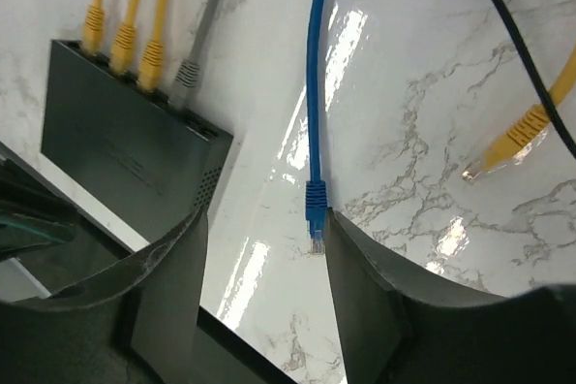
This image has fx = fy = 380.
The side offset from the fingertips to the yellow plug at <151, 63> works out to 2.9 in to the left.
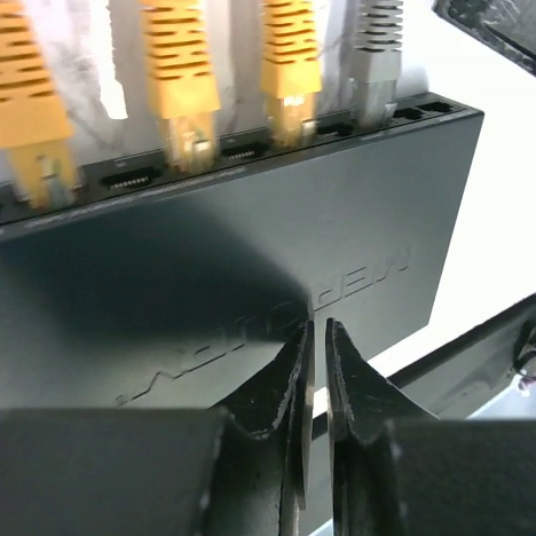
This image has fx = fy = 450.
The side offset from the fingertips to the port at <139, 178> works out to 1.6 in to the left.
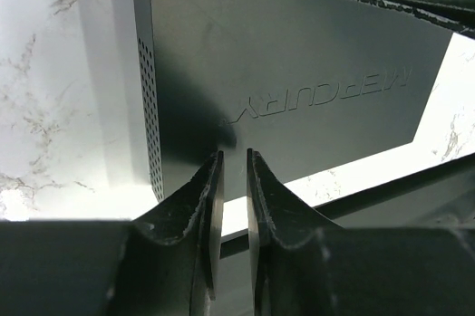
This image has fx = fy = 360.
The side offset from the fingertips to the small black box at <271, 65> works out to 0.6 in to the right.
